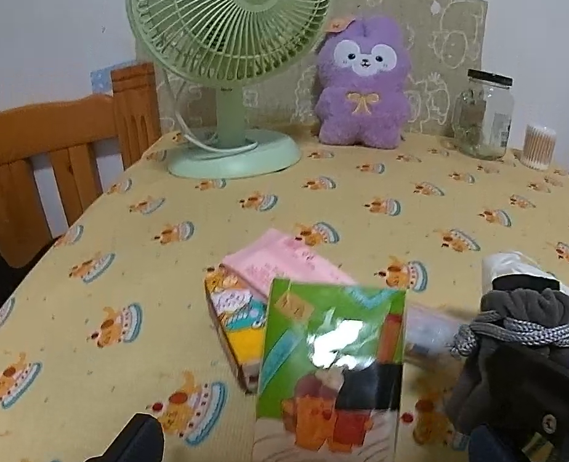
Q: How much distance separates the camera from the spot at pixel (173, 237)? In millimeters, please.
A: 303
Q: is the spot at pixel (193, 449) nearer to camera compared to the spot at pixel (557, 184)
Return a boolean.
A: True
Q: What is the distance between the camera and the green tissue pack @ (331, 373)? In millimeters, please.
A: 126
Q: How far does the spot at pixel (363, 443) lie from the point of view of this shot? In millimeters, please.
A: 115
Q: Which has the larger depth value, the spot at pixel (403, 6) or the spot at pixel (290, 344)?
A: spot at pixel (403, 6)
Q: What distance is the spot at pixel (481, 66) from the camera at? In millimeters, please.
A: 566
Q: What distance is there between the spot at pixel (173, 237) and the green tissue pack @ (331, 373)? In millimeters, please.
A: 212
